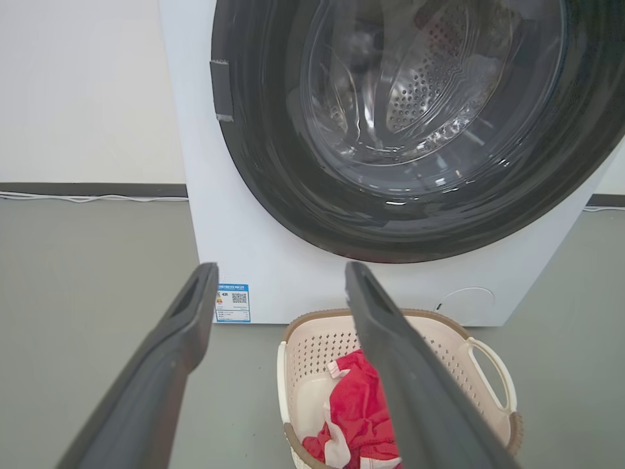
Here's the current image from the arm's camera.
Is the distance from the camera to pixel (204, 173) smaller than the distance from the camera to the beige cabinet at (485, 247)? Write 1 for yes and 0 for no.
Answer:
not in the image
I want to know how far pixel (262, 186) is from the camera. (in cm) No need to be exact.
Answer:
43 cm
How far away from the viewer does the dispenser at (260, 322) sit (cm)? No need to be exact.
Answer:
not in frame
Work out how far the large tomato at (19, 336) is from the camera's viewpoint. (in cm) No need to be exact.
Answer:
not in frame
